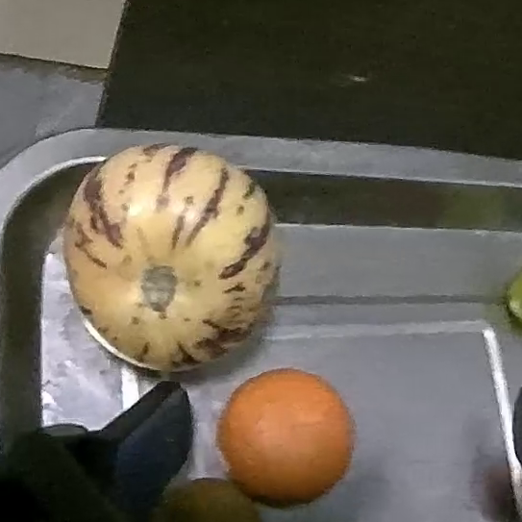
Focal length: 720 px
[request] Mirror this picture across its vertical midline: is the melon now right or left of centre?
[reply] right
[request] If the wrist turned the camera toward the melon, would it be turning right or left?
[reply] left
